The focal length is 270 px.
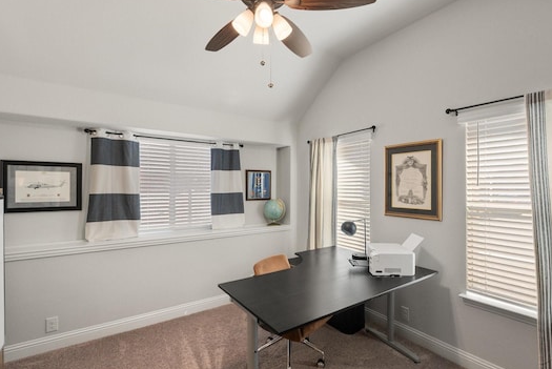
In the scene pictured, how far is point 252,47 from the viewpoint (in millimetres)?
2654

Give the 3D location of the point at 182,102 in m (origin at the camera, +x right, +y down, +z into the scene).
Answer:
(-1.01, -0.89, 3.03)

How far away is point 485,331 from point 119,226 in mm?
3382

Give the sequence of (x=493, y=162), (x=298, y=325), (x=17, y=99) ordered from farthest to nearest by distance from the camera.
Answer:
(x=17, y=99) > (x=493, y=162) > (x=298, y=325)

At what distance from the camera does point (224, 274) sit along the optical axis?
3.38 metres

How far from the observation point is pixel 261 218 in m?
3.94

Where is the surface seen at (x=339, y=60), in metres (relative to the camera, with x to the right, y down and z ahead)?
(0.75, -1.44, 3.17)

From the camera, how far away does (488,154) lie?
6.39ft

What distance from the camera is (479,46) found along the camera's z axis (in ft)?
6.59

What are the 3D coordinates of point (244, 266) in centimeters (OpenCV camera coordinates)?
(-40, 109, 353)

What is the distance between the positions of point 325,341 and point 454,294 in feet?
3.93

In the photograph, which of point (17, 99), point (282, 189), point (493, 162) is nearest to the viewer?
point (493, 162)

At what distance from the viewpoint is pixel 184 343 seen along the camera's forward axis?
98.3 inches

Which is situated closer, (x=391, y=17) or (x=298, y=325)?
(x=298, y=325)

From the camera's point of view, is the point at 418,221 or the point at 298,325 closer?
the point at 298,325

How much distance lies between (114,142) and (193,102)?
2.99ft

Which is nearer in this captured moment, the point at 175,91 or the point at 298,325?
the point at 298,325

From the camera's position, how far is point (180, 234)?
3126 mm

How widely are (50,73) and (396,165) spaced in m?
3.13

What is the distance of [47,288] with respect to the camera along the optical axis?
2.44 metres

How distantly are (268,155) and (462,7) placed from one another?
8.71 ft

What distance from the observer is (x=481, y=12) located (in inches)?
79.1

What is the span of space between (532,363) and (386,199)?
1.55 meters
